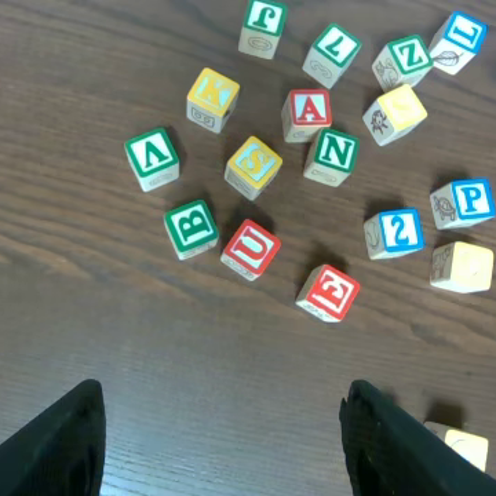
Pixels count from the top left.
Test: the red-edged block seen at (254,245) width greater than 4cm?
nope
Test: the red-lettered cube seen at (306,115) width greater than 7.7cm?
nope
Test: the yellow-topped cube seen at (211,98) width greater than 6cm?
nope
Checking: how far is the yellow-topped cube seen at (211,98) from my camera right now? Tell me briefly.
Maybe 32.5cm.
